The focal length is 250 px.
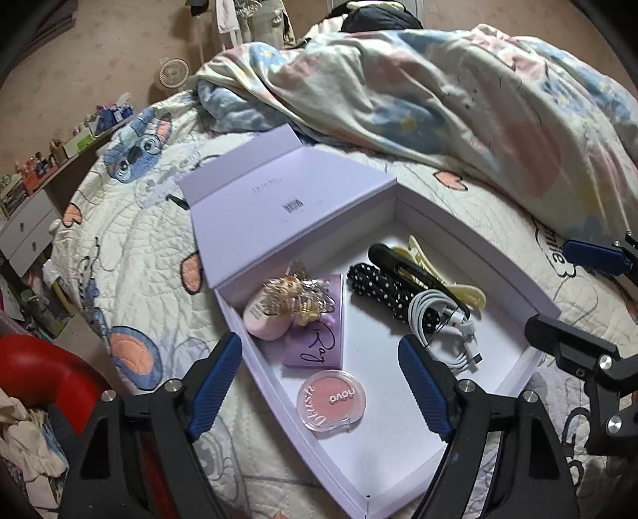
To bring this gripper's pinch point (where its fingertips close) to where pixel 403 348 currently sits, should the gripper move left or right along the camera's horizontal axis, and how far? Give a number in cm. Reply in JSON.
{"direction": "right", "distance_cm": 4.0}

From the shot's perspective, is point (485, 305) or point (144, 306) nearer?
point (485, 305)

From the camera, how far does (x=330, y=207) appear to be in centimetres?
23.6

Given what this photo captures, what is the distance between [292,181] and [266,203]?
0.162 ft

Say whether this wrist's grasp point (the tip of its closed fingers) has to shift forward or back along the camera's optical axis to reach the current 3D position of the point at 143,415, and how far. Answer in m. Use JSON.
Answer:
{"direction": "back", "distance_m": 0.075}

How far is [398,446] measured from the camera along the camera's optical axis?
14.8cm

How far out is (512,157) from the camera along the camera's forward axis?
0.823ft

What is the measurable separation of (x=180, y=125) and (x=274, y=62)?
1.027 ft

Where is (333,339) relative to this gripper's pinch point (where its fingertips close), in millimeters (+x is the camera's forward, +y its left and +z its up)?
(67, -14, -23)

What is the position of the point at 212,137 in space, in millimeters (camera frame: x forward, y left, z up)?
(551, 287, 362)

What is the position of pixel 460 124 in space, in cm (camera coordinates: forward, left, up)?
(29.4, -23.0, 23.5)

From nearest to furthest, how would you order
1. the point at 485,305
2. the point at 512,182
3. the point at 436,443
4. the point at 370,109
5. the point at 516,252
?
the point at 436,443
the point at 485,305
the point at 516,252
the point at 512,182
the point at 370,109

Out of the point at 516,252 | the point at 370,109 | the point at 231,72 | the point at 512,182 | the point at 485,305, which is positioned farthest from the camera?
the point at 231,72

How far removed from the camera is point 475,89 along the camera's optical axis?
24.8 centimetres

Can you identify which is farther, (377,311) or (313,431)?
(377,311)

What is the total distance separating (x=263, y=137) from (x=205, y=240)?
9.16 inches

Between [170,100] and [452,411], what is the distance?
824 mm

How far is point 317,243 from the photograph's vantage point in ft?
0.78

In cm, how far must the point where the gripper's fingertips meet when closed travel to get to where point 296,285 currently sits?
6.6

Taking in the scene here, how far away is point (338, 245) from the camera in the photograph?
0.26 metres

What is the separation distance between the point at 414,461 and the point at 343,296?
0.549ft

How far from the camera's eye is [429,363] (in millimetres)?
86

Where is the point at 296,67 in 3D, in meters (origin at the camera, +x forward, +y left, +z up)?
(0.411, 0.049, 0.456)

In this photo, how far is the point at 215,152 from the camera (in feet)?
1.45

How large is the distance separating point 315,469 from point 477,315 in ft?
0.64

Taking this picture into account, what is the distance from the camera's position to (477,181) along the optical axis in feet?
1.06

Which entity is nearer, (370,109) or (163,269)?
(163,269)
